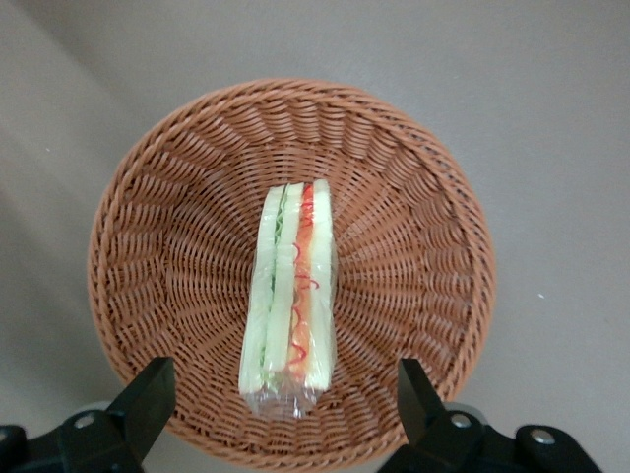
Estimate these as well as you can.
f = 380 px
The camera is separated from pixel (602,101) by 12 inches.
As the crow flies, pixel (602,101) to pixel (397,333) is 10 inches.
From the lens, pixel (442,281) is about 12 inches away.
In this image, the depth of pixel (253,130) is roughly 11 inches.
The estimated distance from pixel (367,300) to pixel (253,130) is 6 inches.
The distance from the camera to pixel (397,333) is 13 inches.
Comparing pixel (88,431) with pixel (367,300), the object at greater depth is pixel (367,300).
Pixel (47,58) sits 12 inches from the camera.
